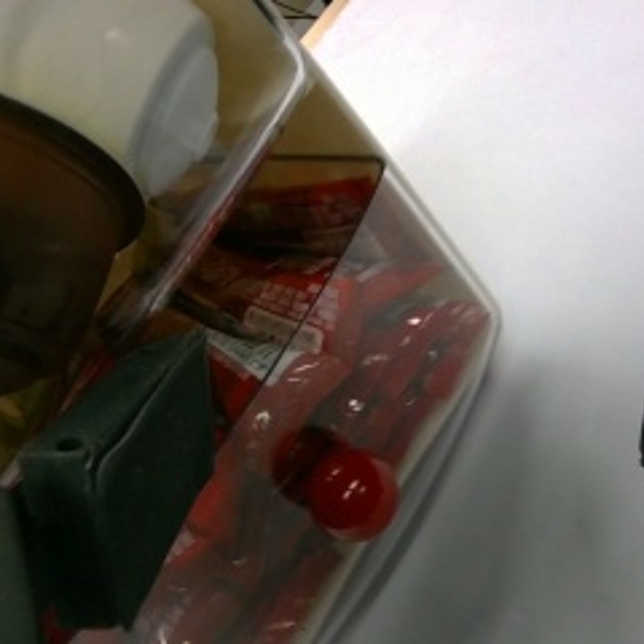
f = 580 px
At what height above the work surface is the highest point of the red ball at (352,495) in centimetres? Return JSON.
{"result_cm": 6.1}
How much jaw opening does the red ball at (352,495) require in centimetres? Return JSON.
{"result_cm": 1.7}
